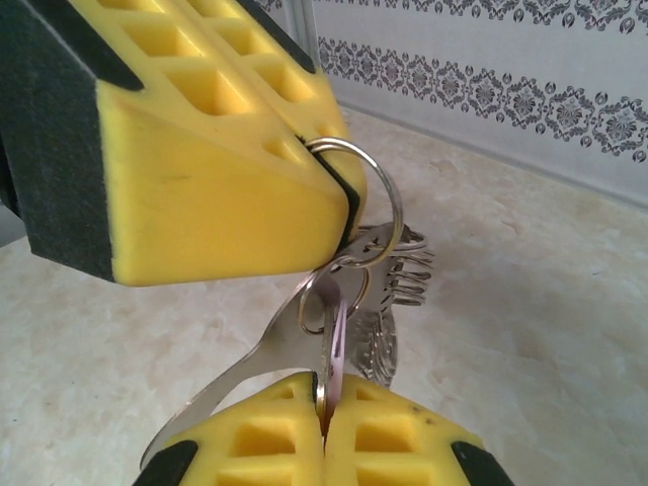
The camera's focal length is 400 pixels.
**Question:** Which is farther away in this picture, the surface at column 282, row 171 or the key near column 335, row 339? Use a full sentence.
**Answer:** Between the surface at column 282, row 171 and the key near column 335, row 339, the more distant from the lens is the key near column 335, row 339.

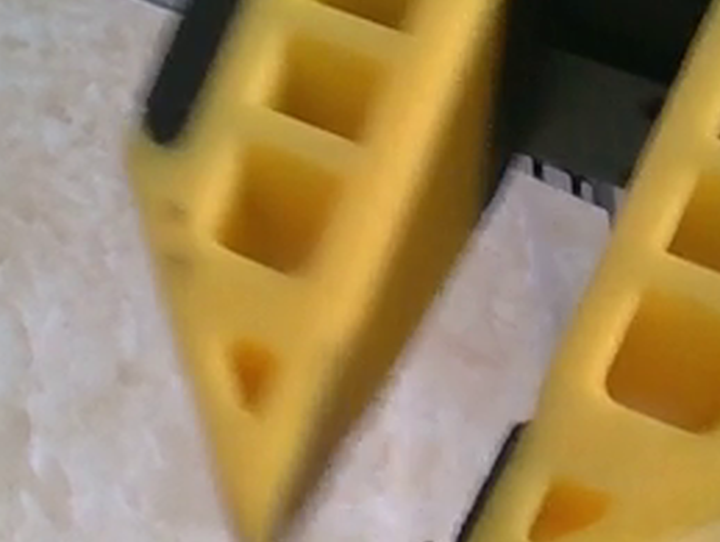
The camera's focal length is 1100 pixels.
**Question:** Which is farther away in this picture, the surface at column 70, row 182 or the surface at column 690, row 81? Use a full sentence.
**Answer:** Between the surface at column 70, row 182 and the surface at column 690, row 81, the more distant from the lens is the surface at column 70, row 182.

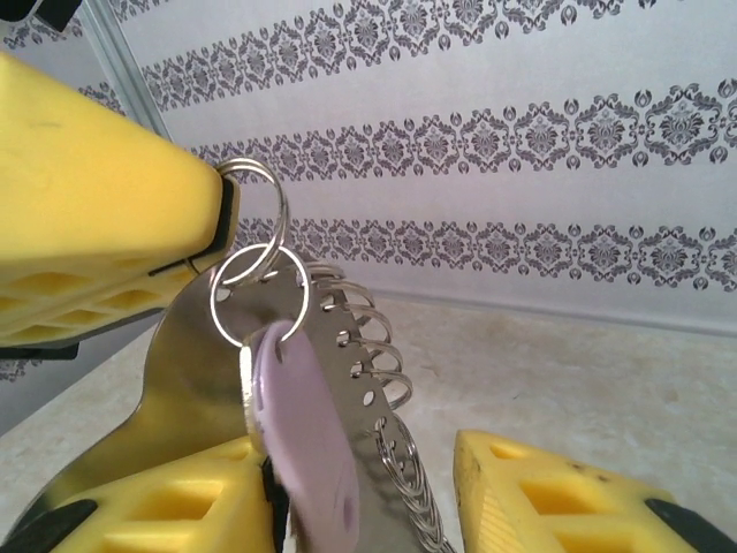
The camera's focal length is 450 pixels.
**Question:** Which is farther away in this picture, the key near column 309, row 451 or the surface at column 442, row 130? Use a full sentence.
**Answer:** Between the key near column 309, row 451 and the surface at column 442, row 130, the more distant from the lens is the surface at column 442, row 130.

